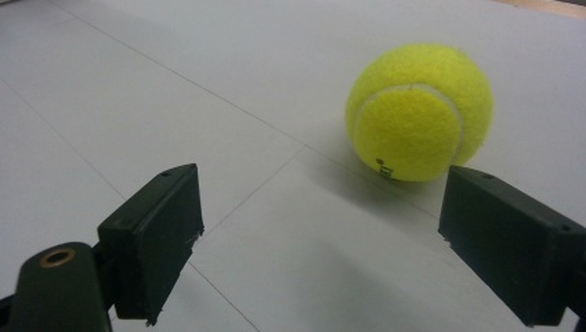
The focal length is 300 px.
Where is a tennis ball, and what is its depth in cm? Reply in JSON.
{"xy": [420, 103], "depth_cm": 12.1}
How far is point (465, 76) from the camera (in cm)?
12.1
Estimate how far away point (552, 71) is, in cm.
23.4
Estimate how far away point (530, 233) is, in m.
0.066
